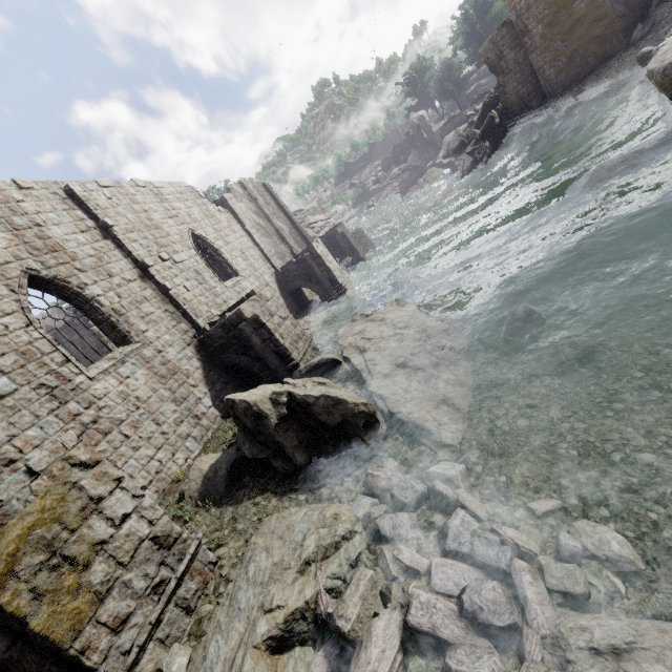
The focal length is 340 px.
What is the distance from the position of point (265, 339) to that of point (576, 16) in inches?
1181

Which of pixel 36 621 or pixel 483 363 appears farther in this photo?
pixel 483 363

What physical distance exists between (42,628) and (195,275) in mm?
12726

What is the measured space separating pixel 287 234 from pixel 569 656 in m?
26.7

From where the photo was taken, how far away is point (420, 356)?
9.62 meters

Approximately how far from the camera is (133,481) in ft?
28.3

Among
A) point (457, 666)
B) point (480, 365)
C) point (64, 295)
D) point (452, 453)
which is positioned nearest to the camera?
point (457, 666)

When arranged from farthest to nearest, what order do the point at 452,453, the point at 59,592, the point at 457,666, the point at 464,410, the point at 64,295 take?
the point at 64,295 → the point at 464,410 → the point at 452,453 → the point at 59,592 → the point at 457,666

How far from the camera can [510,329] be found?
882 cm

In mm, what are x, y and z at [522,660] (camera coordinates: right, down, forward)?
(2001, 3489, 3607)

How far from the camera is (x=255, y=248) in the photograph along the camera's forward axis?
70.5ft

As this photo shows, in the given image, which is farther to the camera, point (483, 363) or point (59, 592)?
point (483, 363)

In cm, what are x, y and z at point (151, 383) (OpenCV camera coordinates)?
(-576, 149, 1051)

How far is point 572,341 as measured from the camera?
24.1ft

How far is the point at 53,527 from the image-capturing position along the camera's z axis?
4.91 m

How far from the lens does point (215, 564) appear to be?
656 centimetres

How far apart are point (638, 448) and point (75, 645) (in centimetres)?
854

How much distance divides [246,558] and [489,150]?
36.2m

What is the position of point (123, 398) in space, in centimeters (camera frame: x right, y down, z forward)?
(-604, 177, 954)

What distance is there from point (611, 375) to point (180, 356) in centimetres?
1223

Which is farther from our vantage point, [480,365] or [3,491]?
[480,365]

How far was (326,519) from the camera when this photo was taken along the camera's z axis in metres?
6.14

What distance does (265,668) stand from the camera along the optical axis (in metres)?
4.48
